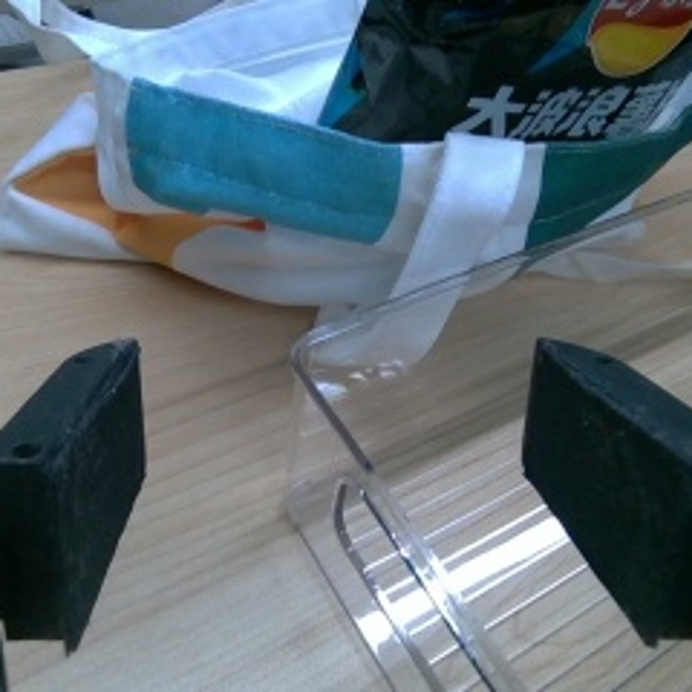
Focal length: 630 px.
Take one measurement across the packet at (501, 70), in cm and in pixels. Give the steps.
Real size ≈ 12.5 cm
Endpoints: (341, 70), (687, 70)
Apparent size = 687 − 341 = 346 px
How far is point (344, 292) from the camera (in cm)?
24.0
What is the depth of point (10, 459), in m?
0.07
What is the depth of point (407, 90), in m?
0.22
